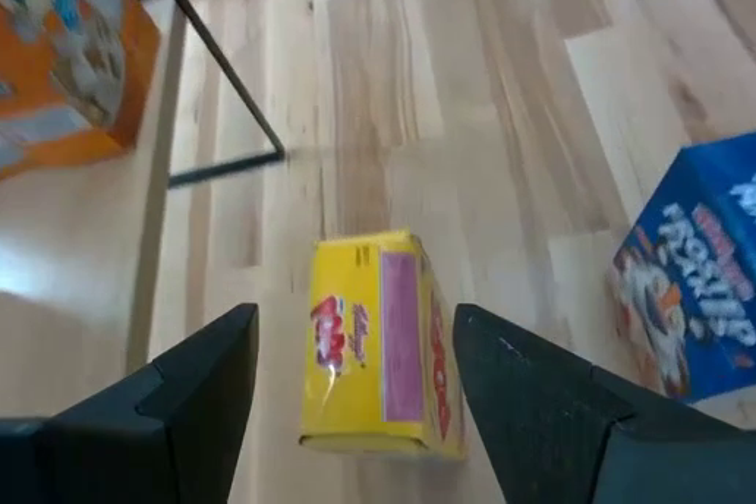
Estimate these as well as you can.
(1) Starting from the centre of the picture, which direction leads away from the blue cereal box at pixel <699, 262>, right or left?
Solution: left
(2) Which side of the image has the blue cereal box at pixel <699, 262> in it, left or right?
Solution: right
